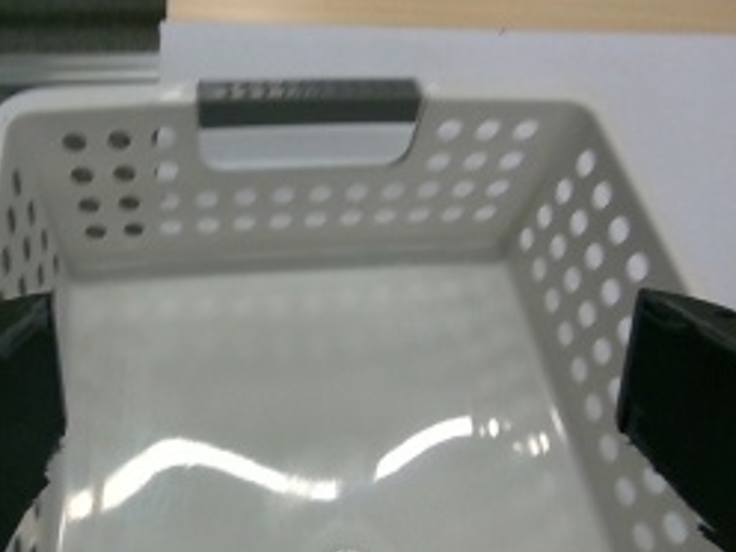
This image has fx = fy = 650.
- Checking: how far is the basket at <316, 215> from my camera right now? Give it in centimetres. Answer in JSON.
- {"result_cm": 26.2}
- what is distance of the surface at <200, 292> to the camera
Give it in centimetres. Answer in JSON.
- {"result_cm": 25.9}
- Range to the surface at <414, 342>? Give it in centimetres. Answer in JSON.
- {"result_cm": 26.9}
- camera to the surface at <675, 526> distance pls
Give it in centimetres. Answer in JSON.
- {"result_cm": 21.3}
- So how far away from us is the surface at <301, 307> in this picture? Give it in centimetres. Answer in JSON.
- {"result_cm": 26.7}
